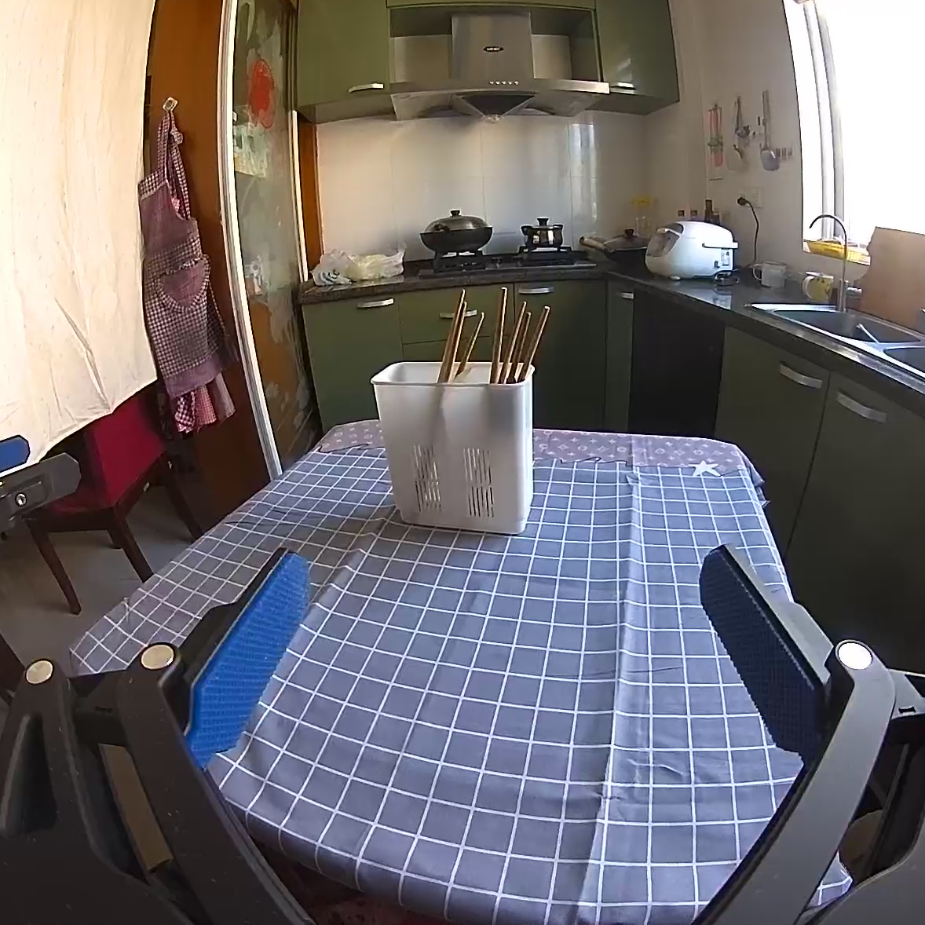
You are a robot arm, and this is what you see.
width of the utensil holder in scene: 5.6 inches
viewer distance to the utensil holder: 17.3 inches
